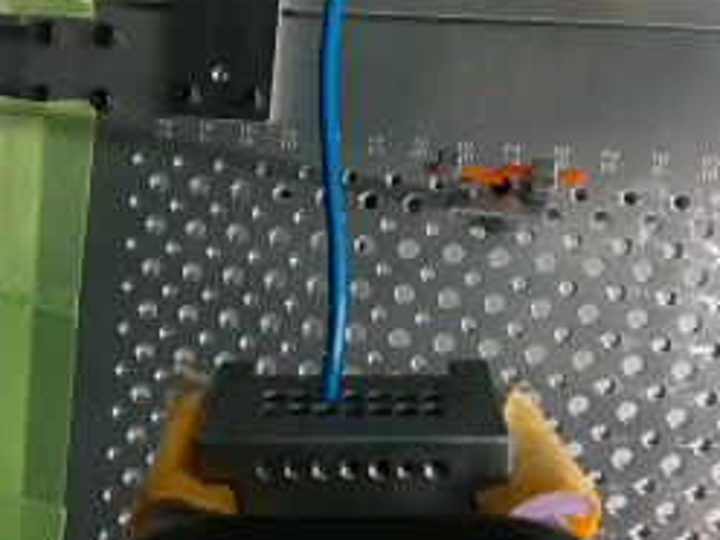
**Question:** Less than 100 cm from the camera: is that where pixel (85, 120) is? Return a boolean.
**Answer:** True

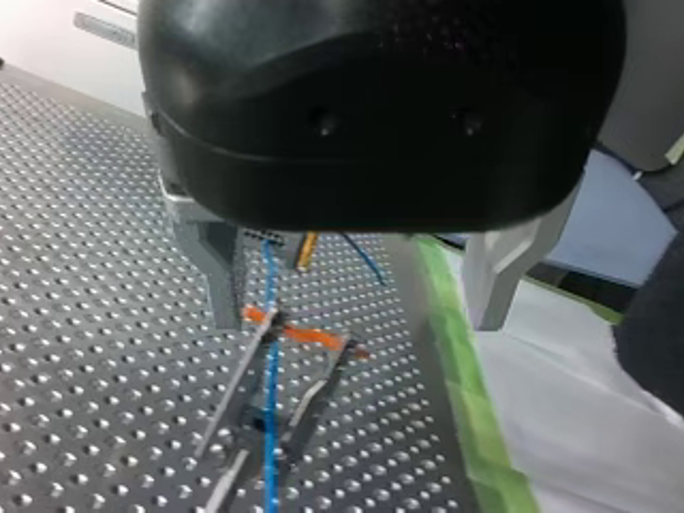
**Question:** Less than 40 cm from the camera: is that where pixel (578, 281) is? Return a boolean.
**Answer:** False

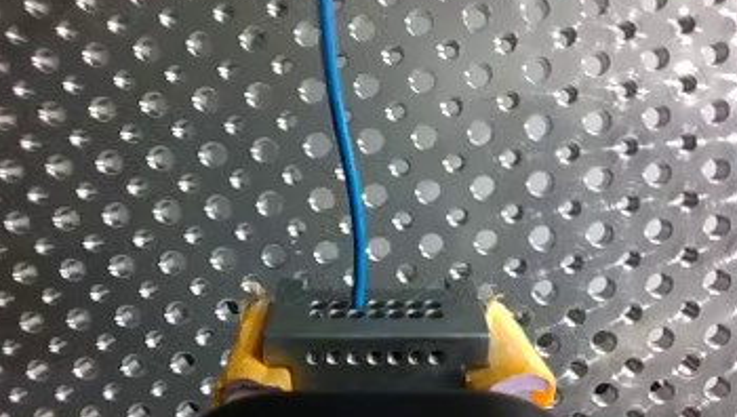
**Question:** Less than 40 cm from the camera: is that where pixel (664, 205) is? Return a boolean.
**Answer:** True

